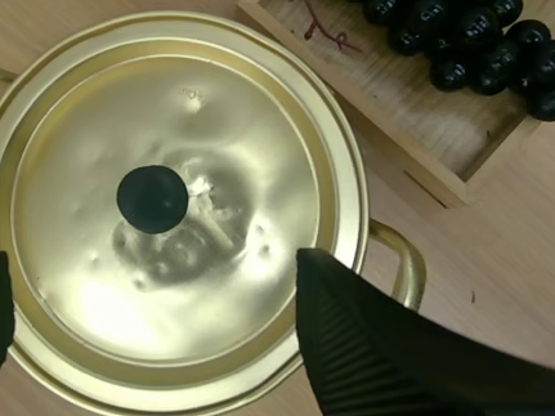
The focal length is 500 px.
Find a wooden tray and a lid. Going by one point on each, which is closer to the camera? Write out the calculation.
Wooden tray: pixel (450, 139), depth ~ 27.3 cm
Lid: pixel (133, 139), depth ~ 21.9 cm
Depths: 21.9 < 27.3
Answer: lid
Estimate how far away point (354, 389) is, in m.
0.08
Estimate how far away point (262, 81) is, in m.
0.22
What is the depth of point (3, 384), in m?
0.27
